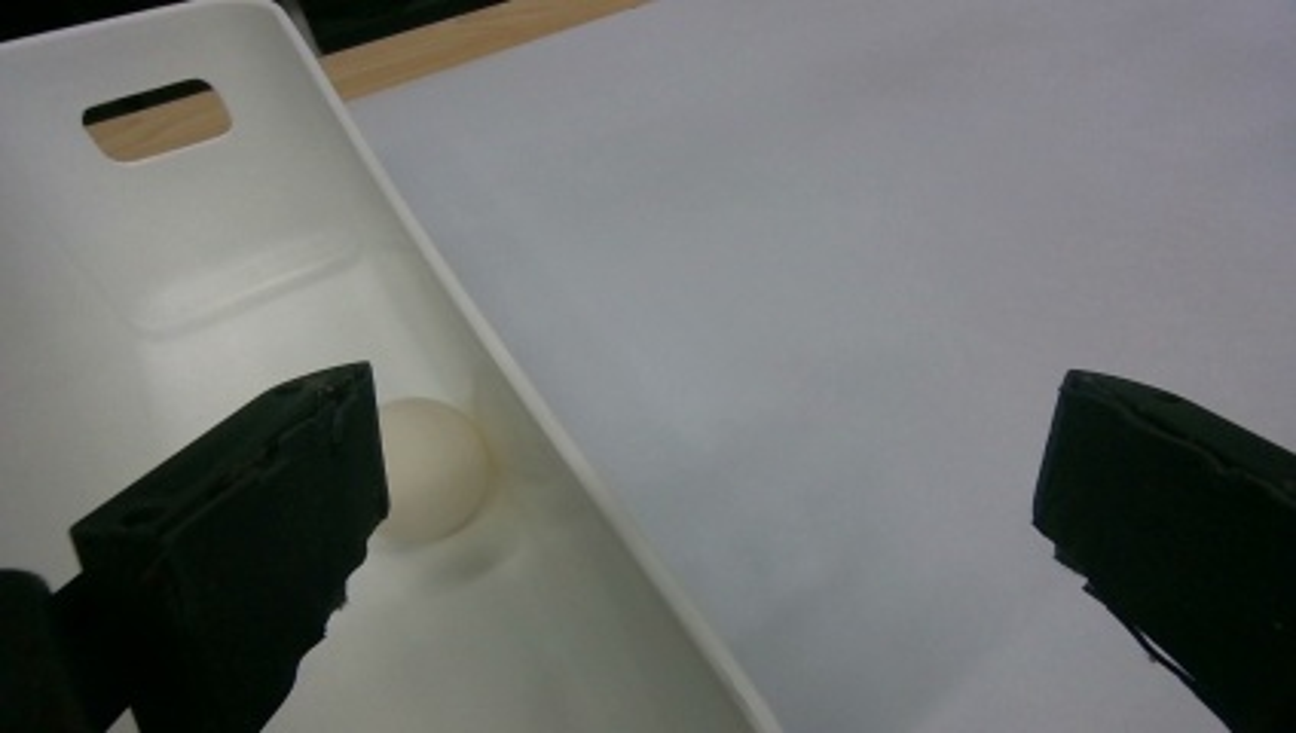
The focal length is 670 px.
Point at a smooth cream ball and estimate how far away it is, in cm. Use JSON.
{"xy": [435, 447], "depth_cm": 18.4}
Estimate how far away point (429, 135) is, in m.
0.326
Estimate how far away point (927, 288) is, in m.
0.262
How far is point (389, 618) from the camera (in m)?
0.184
